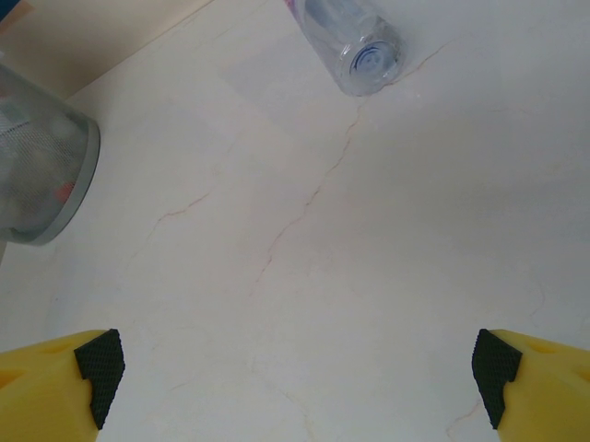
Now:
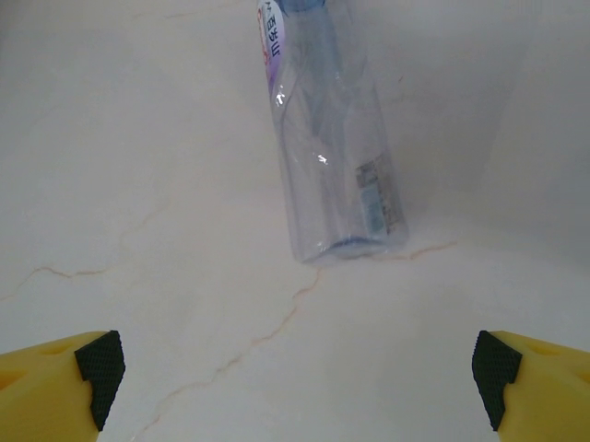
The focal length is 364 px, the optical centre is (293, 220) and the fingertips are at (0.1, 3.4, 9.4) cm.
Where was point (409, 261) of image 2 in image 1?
[418, 71]
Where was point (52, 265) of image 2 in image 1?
[170, 210]
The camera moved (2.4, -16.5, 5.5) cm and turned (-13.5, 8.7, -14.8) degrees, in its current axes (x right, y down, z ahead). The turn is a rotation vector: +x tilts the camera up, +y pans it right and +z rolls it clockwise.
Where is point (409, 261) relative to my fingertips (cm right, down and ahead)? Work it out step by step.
Same point in image 1: (418, 71)
Lens distortion: small
Corrected for the turn = (418, 71) rotated by (13.5, -8.7, 14.8) degrees = (418, 5)
Parallax in y = 5 - 261 = -256 px
Pixels from centre = 5 - 220 = -215 px
Depth = (focal length · move down - pixels from centre · move ahead) / parallax = (364 · (-16.5) - (-215) · 5.5) / (-256) = (-6006 - (-1182.5)) / (-256) = -4823.5 / (-256) = 18.8 cm
Right of the camera = (x - centre x) · depth / focal length = (409 - 293) · 18.8 / 364 = 6.0 cm
Down from the camera = (y - centre y) · depth / focal length = (261 - 220) · 18.8 / 364 = 2.1 cm
From the fingertips = (right, down, depth) - fingertips = (6.0, 2.1, 18.8) - (0.1, 3.4, 9.4) = (5.9, -1.3, 9.4) cm
Would closing now pinch that exact spot? no
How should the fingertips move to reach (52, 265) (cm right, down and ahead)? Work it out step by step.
Same point in image 1: (170, 210)
Lens distortion: small
Corrected for the turn = (170, 210) rotated by (13.5, -8.7, 14.8) degrees = (117, 76)
Parallax in y = 76 - 265 = -189 px
Pixels from centre = 76 - 220 = -144 px
Depth = (focal length · move down - pixels from centre · move ahead) / parallax = (364 · (-16.5) - (-144) · 5.5) / (-189) = (-6006 - (-792)) / (-189) = -5214 / (-189) = 27.6 cm
Right of the camera ≈ -18.5 cm
Down from the camera ≈ 3.4 cm
From the fingertips = (right, down, depth) - fingertips = (-18.5, 3.4, 27.6) - (0.1, 3.4, 9.4) = (-18.6, 0.0, 18.2) cm
Would closing now pinch that exact spot? no
